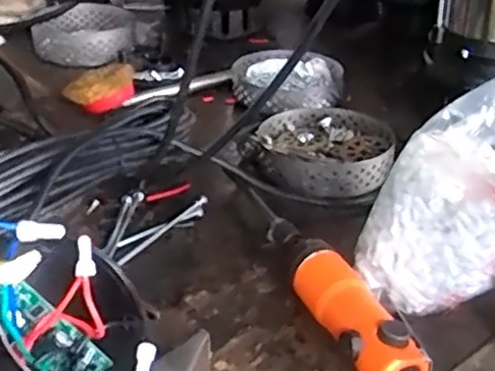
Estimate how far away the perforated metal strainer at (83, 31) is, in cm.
93.4
